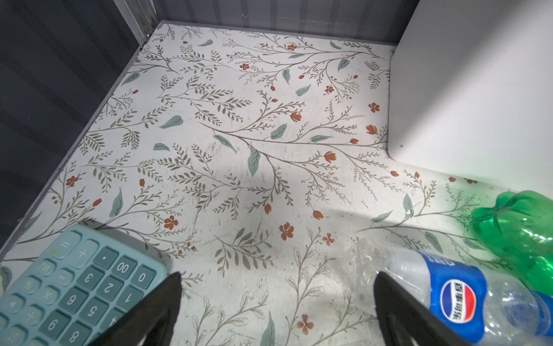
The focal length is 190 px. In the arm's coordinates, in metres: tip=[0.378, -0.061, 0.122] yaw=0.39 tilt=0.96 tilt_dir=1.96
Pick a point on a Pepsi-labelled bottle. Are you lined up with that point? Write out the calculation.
Pepsi-labelled bottle: at (484, 304)
Where the gripper would land, going straight down: (275, 286)
Error right in the picture: about 0.152 m
Error up in the picture: about -0.013 m
Picture right, in the arm's axes = (cos(yaw), sin(yaw)) = (cos(0.39), sin(0.39)) = (0.925, 0.380)
Picture up, in the arm's axes = (-sin(yaw), cos(yaw)) = (-0.380, 0.925)
Move = error right * picture right + error up * picture up = 0.152 * (0.925, 0.380) + (-0.013) * (-0.380, 0.925) = (0.146, 0.046) m
Goal = tip + move = (0.378, -0.061) + (0.146, 0.046) = (0.524, -0.015) m
Distance to move = sqrt(0.146^2 + 0.046^2) = 0.153 m
Lined up (within 0.02 m)? 0.153 >= 0.02, so no
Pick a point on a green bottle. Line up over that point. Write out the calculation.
Green bottle: at (504, 234)
Where the gripper would land, going straight down: (275, 286)
Error right in the picture: about 0.203 m
Error up in the picture: about 0.036 m
Picture right, in the arm's axes = (cos(yaw), sin(yaw)) = (cos(0.39), sin(0.39)) = (0.925, 0.380)
Picture up, in the arm's axes = (-sin(yaw), cos(yaw)) = (-0.380, 0.925)
Move = error right * picture right + error up * picture up = 0.203 * (0.925, 0.380) + 0.036 * (-0.380, 0.925) = (0.174, 0.110) m
Goal = tip + move = (0.378, -0.061) + (0.174, 0.110) = (0.552, 0.049) m
Distance to move = sqrt(0.174^2 + 0.110^2) = 0.206 m
Already lined up (within 0.02 m)? 0.206 >= 0.02, so no
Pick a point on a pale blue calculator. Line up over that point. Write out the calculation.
Pale blue calculator: at (89, 278)
Where the gripper would land, going straight down: (275, 286)
Error right in the picture: about -0.168 m
Error up in the picture: about 0.007 m
Picture right, in the arm's axes = (cos(yaw), sin(yaw)) = (cos(0.39), sin(0.39)) = (0.925, 0.380)
Picture up, in the arm's axes = (-sin(yaw), cos(yaw)) = (-0.380, 0.925)
Move = error right * picture right + error up * picture up = -0.168 * (0.925, 0.380) + 0.007 * (-0.380, 0.925) = (-0.158, -0.057) m
Goal = tip + move = (0.378, -0.061) + (-0.158, -0.057) = (0.220, -0.118) m
Distance to move = sqrt((-0.158)^2 + (-0.057)^2) = 0.168 m
Already lined up (within 0.02 m)? 0.168 >= 0.02, so no
